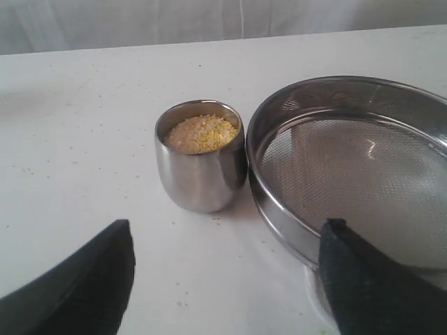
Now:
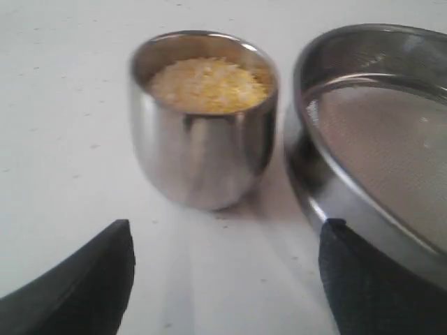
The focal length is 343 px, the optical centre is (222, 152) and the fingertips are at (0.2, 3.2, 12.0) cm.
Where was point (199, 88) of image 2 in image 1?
[197, 136]
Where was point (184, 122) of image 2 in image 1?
[184, 159]
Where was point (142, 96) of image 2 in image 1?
[161, 145]
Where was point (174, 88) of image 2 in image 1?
[181, 137]
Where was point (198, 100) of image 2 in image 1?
[195, 143]
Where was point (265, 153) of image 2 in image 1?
[239, 175]
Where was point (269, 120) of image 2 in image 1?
[238, 153]
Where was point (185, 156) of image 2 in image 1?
[187, 180]
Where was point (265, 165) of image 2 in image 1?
[242, 182]
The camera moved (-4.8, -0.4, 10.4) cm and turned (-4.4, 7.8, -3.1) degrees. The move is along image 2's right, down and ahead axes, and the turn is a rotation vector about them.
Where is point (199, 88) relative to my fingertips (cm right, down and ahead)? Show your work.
Same point in image 1: (197, 136)
Lens distortion: small
Corrected for the turn = (197, 136) rotated by (4.4, -7.8, 3.1) degrees = (151, 106)
Disparity in x = 151 - 199 = -48 px
Pixels from centre = 151 - 222 = -71 px
Depth = (focal length * move right - pixels from centre * move ahead) / disparity = (343 * (-4.8) - (-71) * 10.4) / (-48) = (-1646.4 - (-738.4)) / (-48) = -908 / (-48) = 18.9 cm
Right of the camera = (x - centre x) * depth / focal length = (199 - 222) * 18.9 / 343 = -1.3 cm
Down from the camera = (y - centre y) * depth / focal length = (88 - 152) * 18.9 / 343 = -3.5 cm
Offset = (right, down, depth) - fingertips = (-1.3, -3.5, 18.9) - (0.2, 3.2, 12.0) = (-1.5, -6.7, 6.9) cm
Is that point where the fingertips would close? no
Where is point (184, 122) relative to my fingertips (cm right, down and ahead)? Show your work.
Same point in image 1: (184, 159)
Lens distortion: small
Corrected for the turn = (184, 159) rotated by (4.4, -7.8, 3.1) degrees = (136, 129)
Disparity in x = 136 - 184 = -48 px
Pixels from centre = 136 - 222 = -86 px
Depth = (focal length * move right - pixels from centre * move ahead) / disparity = (343 * (-4.8) - (-86) * 10.4) / (-48) = (-1646.4 - (-894.4)) / (-48) = -752 / (-48) = 15.7 cm
Right of the camera = (x - centre x) * depth / focal length = (184 - 222) * 15.7 / 343 = -1.7 cm
Down from the camera = (y - centre y) * depth / focal length = (122 - 152) * 15.7 / 343 = -1.4 cm
Offset = (right, down, depth) - fingertips = (-1.7, -1.4, 15.7) - (0.2, 3.2, 12.0) = (-1.9, -4.6, 3.7) cm
Is that point where the fingertips would close? no
